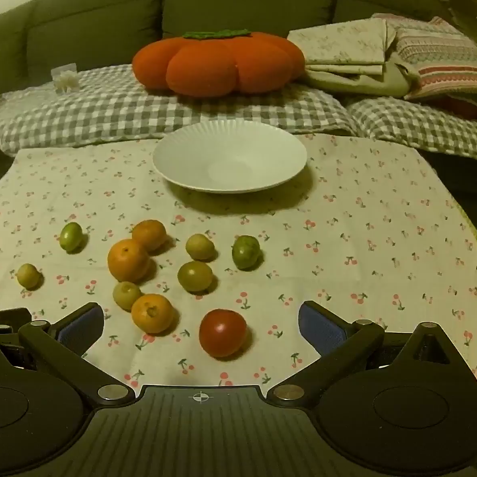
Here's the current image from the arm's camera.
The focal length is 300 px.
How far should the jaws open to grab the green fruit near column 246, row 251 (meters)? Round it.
0.03 m

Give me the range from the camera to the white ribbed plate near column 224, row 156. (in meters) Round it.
0.45 m

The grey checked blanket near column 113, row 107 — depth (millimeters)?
531 mm

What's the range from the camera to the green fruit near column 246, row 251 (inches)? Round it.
11 in

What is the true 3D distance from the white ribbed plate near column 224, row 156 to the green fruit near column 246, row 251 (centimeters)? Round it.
21 cm

